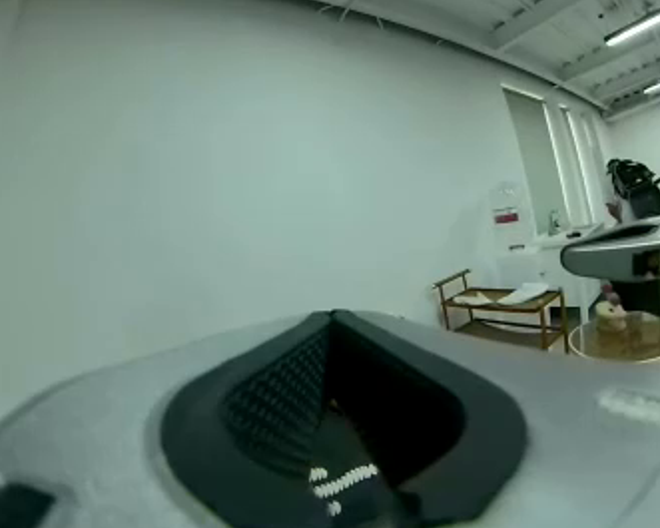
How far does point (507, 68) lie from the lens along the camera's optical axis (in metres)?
2.586

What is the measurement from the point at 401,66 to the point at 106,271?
2.241m

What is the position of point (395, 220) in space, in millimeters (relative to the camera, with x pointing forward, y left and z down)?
(1825, -406, -259)

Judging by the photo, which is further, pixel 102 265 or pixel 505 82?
pixel 505 82

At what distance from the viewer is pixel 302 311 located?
1.567 metres

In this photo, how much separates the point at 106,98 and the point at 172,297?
98.6 cm

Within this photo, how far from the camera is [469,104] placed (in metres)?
2.204

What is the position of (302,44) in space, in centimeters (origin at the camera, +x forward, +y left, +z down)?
(148.2, 16.8, -131.2)

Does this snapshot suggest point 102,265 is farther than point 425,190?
No

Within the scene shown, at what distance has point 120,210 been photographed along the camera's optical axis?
1.151 metres

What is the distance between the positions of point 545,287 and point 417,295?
73.9 cm

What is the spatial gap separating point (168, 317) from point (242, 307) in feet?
1.101

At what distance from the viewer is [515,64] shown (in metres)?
2.444

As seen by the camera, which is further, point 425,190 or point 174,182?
point 425,190

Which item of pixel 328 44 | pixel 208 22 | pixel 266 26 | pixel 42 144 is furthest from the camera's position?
pixel 328 44

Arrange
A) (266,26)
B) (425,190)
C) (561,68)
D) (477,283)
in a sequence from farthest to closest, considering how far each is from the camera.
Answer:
1. (561,68)
2. (477,283)
3. (425,190)
4. (266,26)

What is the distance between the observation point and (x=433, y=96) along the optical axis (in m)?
1.990

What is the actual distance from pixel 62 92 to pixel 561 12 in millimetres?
3493

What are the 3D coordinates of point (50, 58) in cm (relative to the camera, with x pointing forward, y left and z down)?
(88.1, 137.3, -87.3)

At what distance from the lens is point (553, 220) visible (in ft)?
8.766

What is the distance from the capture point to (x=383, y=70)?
1.773 metres

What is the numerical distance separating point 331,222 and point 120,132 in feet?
3.796

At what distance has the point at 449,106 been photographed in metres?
2.073
